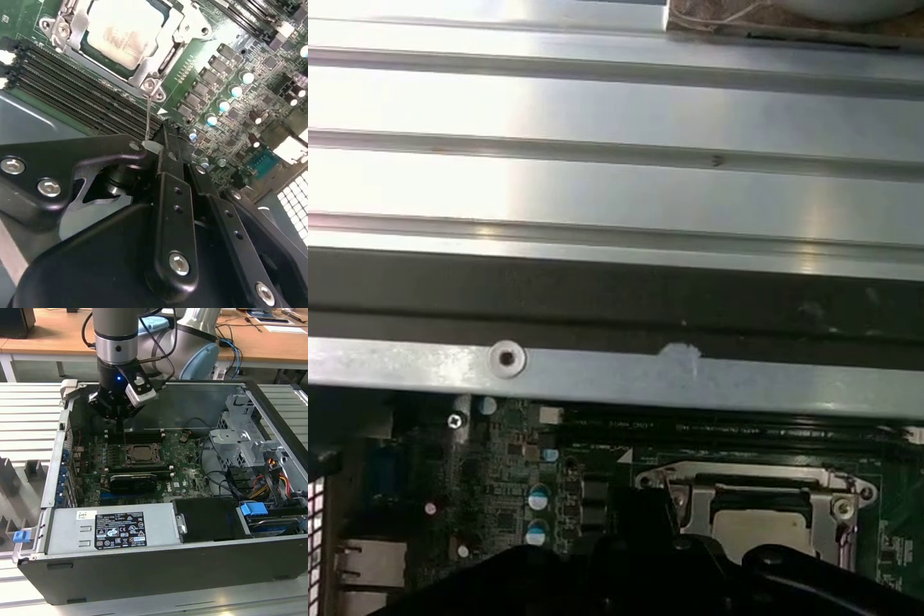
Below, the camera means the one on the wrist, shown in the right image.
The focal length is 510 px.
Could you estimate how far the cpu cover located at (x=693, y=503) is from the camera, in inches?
8 in.
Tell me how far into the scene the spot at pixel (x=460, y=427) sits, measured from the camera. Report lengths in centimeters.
21 cm.
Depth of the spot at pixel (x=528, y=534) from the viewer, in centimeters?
21 cm.
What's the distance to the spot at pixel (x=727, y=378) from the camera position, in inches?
3 in.
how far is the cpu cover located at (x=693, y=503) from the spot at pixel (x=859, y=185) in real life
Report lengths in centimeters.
17 cm.
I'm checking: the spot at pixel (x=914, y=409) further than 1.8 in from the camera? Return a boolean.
True
